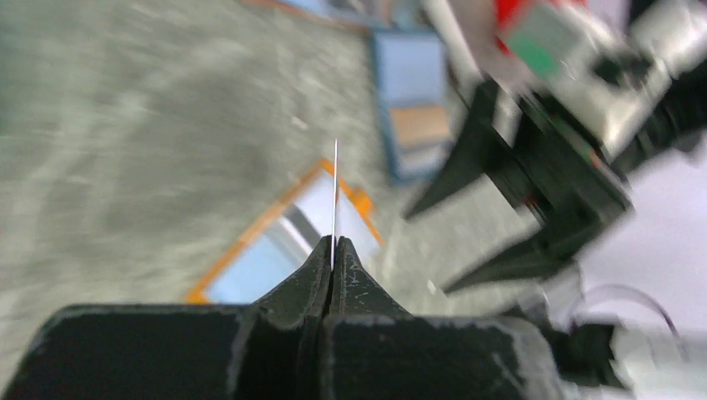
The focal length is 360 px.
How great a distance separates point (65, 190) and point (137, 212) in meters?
0.04

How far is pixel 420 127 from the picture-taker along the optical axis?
377mm

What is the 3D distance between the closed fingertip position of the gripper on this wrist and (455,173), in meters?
0.14

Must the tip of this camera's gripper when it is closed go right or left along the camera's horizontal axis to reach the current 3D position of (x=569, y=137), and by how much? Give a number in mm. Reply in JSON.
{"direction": "right", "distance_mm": 119}

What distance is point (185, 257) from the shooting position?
0.24 metres

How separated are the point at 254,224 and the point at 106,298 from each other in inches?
4.10

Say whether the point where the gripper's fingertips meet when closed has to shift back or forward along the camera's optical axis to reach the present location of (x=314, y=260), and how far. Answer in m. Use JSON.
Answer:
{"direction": "back", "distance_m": 0.037}

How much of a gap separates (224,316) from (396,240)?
351 millimetres

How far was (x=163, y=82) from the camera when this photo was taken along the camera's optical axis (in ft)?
0.76

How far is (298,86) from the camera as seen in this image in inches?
11.69

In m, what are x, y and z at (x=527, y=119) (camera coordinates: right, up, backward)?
(0.107, 0.050, -0.218)

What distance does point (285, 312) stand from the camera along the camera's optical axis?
74mm

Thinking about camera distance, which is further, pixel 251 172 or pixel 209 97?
pixel 251 172

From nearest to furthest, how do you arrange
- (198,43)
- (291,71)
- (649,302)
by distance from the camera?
(198,43) < (291,71) < (649,302)

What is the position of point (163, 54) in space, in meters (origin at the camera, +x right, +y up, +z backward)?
(-0.123, 0.096, -0.232)

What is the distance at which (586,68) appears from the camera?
145 millimetres

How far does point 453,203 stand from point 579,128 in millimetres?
257

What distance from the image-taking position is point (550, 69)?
0.16 m

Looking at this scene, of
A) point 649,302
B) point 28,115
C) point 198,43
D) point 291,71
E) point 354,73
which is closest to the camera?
point 28,115

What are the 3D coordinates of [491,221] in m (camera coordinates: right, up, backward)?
(0.194, -0.027, -0.501)

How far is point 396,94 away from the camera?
0.36 meters

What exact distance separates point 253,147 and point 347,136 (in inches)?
3.66

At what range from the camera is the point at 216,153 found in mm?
256

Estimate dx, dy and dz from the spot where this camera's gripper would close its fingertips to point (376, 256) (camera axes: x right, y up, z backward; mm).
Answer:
(30, -36, -210)

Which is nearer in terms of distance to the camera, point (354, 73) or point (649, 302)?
point (354, 73)

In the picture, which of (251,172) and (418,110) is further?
(418,110)

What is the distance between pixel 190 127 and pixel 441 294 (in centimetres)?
32.9
